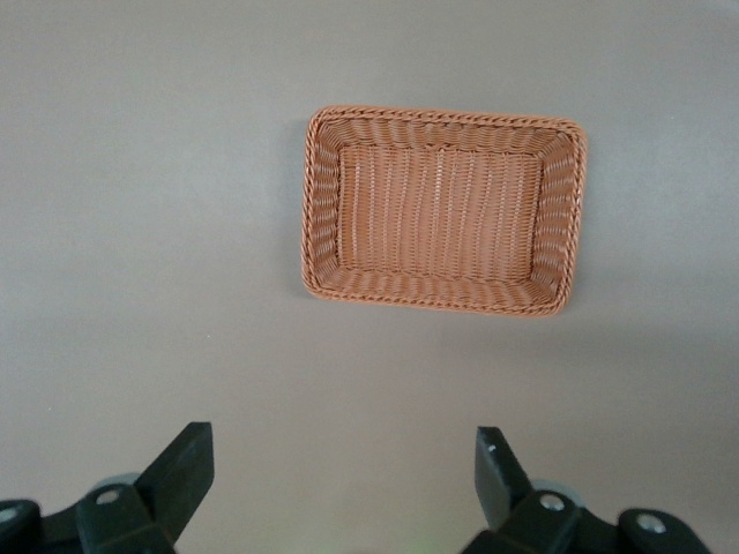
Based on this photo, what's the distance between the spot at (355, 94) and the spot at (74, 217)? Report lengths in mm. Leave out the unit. 456
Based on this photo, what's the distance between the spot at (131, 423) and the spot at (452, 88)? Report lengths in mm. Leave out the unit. 697
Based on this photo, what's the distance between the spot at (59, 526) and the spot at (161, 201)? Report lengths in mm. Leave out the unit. 622
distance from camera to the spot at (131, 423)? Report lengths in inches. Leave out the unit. 27.7
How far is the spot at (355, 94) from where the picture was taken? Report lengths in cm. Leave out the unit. 60.9
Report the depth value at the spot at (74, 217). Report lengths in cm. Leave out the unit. 66.5
